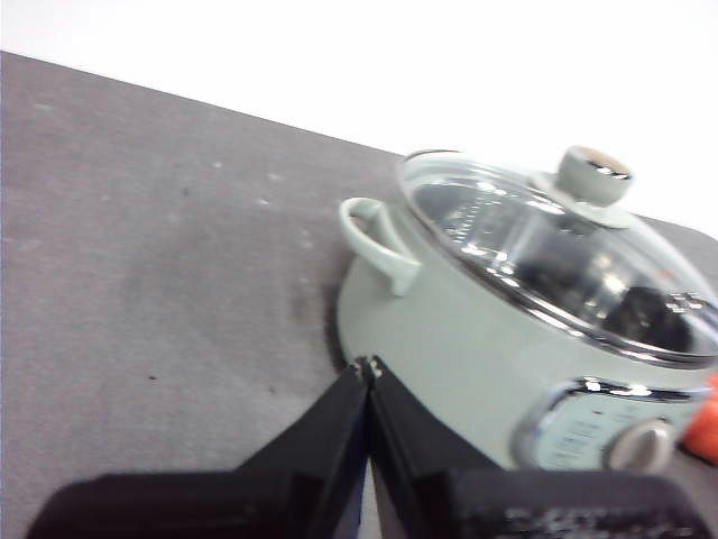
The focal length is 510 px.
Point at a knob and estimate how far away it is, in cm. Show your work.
Pixel: (642, 448)
Opposite edges: (612, 441), (672, 447)
Apparent span = √((672 − 612)² + (447 − 441)²) = 60 px
True span ≈ 3.2 cm
Distance = focal length × true span / apparent span = 510 × 3.2 / 60 = 27.2 cm
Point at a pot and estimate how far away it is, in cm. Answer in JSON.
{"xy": [536, 314], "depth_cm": 25.2}
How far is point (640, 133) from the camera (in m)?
0.937
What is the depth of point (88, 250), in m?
0.386
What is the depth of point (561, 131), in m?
0.906
